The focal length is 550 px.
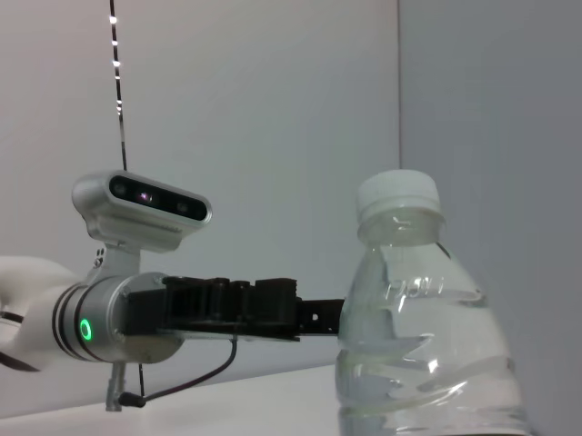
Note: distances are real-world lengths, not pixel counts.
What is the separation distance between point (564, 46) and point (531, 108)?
7.0 cm

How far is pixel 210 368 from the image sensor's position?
2.565 feet

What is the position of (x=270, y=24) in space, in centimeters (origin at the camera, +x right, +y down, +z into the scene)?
(-3.7, -26.8, 76.1)

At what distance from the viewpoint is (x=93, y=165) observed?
70.5cm

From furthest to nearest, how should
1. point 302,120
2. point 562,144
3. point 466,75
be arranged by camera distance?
point 302,120
point 466,75
point 562,144

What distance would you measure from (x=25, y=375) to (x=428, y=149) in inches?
23.94

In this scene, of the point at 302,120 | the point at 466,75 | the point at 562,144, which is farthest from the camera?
the point at 302,120

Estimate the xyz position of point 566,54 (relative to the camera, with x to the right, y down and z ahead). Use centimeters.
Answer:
(25.5, -15.7, 52.7)

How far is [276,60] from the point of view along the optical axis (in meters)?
0.770

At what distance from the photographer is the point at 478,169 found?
0.668 meters

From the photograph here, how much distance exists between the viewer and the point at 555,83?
1.780ft

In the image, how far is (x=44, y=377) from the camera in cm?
71.0

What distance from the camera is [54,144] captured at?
27.10 inches

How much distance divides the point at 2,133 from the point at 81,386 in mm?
336

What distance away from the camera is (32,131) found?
679 millimetres

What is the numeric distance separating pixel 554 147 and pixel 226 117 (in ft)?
1.351

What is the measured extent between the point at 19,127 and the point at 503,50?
0.572 metres

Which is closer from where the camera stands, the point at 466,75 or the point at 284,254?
the point at 466,75

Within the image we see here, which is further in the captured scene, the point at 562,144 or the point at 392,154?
the point at 392,154

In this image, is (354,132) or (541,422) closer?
(541,422)

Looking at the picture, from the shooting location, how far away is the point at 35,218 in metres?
0.688

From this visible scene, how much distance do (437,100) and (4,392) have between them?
674mm

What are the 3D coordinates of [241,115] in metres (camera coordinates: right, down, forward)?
(-0.077, -0.143, 0.761)
